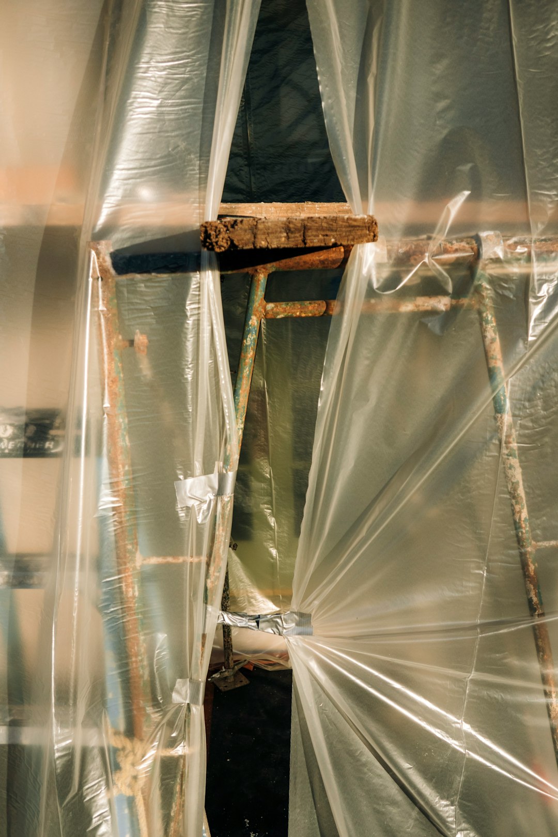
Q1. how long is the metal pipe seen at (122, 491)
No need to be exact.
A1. 0.8 m

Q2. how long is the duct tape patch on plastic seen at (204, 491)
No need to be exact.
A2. 0.1 m

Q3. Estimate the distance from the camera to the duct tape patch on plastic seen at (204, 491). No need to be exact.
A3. 1.2 m

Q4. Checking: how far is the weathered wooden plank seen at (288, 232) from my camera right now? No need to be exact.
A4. 1.1 m

